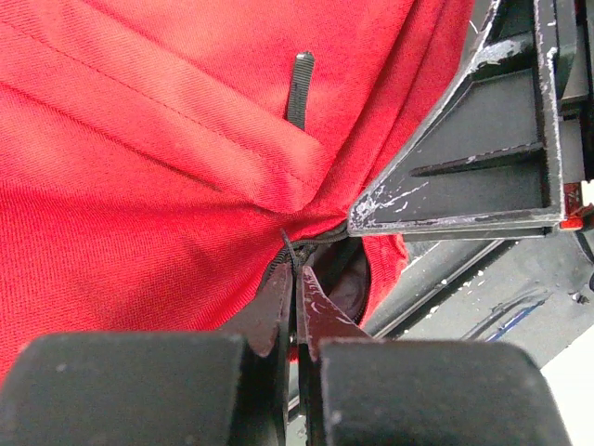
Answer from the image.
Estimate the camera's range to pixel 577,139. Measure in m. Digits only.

0.133

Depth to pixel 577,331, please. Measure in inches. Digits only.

12.8

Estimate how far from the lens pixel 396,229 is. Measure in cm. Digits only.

15.0

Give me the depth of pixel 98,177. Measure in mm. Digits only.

139

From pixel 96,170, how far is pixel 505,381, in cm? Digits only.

14.8

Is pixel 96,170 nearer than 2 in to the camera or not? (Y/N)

N

